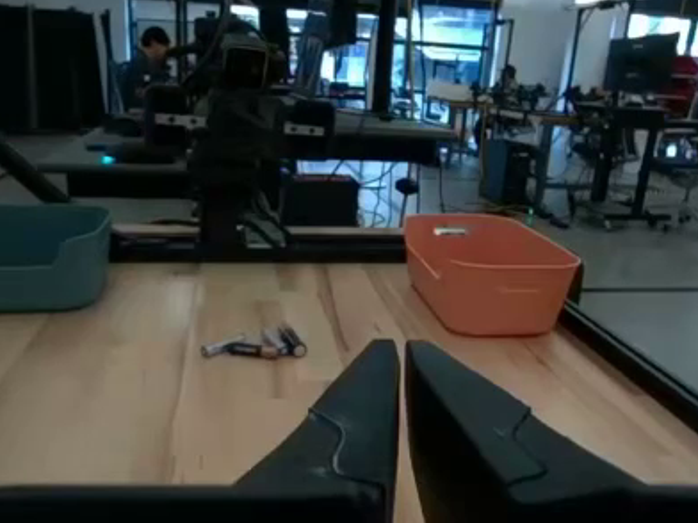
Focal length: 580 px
Question: Estimate how far from the lens the surface at (45, 70) is. [centimeters]
Answer: 445 centimetres

Question: Give the depth of the surface at (95, 89) relative to the camera. [centimeters]
Answer: 465 centimetres

Question: If you measured from the camera, would the surface at (387, 41) or the surface at (592, 399) be closer?
Answer: the surface at (592, 399)

Question: From the camera's point of view, which is nearer: the surface at (200, 500) or the surface at (524, 168)?
Answer: the surface at (200, 500)

Question: Checking: how far is the surface at (97, 132) from my camera right now? [centimeters]
Answer: 133 centimetres

Question: Between the surface at (387, 41) and the surface at (592, 399), how far is it? [centimeters]
Answer: 112 centimetres

